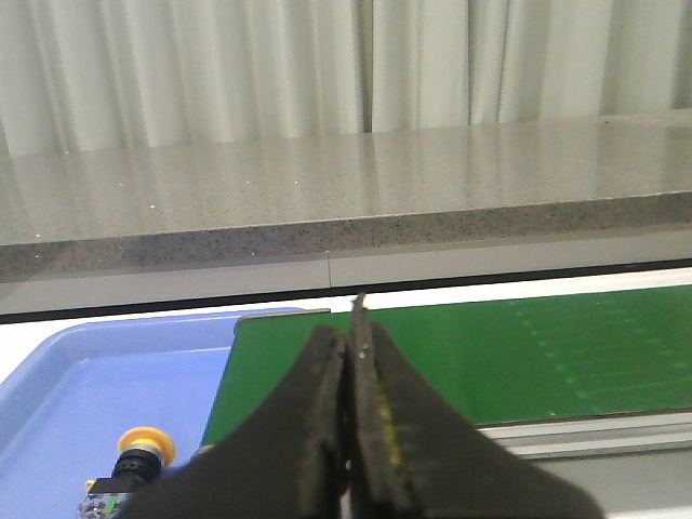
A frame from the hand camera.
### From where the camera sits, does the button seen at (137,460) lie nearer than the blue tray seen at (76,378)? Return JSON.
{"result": true}

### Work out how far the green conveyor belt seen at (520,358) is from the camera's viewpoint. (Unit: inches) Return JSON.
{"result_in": 14.3}

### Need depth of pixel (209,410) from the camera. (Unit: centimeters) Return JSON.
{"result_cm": 44.2}

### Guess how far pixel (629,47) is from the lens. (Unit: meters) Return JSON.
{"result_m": 1.238}

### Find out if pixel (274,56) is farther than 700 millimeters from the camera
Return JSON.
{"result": true}

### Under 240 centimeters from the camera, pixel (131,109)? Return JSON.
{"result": true}

